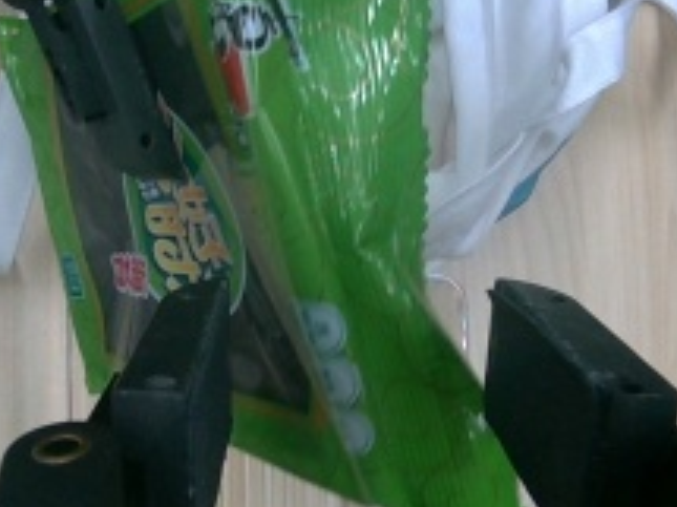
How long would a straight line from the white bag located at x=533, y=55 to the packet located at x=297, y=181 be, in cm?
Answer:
20.3 centimeters.
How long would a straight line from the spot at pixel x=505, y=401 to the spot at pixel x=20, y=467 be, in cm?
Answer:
6.4 centimeters.
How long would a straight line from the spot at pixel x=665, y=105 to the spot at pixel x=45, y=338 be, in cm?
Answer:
35.2 centimeters.
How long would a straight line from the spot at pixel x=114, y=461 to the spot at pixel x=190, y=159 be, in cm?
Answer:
8.0 centimeters.
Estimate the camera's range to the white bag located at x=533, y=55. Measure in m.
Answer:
0.287 meters.
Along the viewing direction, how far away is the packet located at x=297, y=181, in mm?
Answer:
116 millimeters.
